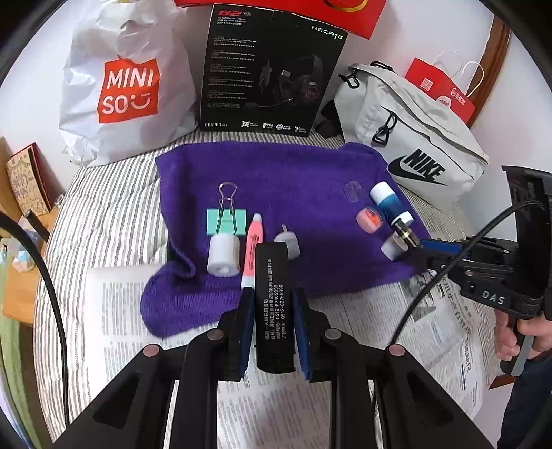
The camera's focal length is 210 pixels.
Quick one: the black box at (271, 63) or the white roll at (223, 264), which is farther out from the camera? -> the black box
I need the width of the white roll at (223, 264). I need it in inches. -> approx. 1.1 in
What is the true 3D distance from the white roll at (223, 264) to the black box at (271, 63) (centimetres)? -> approx. 30.1 cm
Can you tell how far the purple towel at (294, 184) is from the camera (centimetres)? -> approx. 28.8 cm
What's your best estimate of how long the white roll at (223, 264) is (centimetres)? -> approx. 4.0 cm
